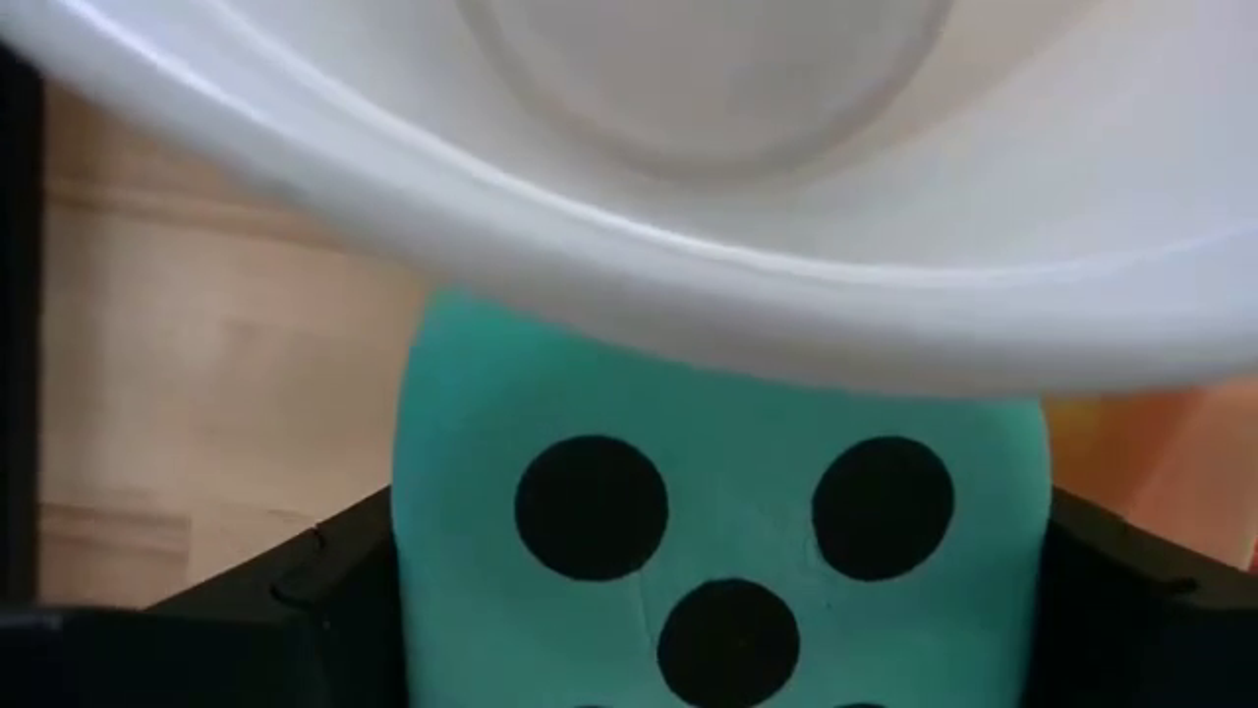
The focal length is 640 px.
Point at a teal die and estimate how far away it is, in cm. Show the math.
Position in the image: (722, 541)
Opposite edges: (392, 500), (1050, 500)
Apparent span = 1050 - 392 = 658 px
Real span ≈ 7.1 cm
Distance from the camera = focal length × real span / apparent span = 640 × 7.1 / 658 = 6.9 cm
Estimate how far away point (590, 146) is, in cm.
13.1
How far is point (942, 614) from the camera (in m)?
0.07
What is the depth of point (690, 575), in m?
0.07
